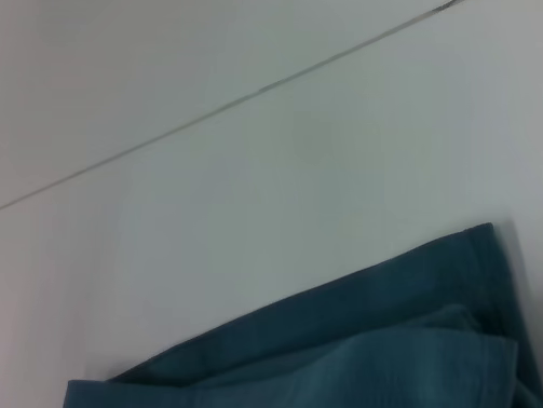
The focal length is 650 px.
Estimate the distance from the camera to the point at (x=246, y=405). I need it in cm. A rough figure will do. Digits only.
29
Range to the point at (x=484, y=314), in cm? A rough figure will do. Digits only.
24
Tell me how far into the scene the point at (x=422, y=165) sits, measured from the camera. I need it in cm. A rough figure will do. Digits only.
29
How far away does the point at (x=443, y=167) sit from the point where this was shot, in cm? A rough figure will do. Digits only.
28
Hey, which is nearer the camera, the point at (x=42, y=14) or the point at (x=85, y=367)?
point at (x=85, y=367)
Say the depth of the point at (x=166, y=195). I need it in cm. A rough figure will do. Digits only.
40
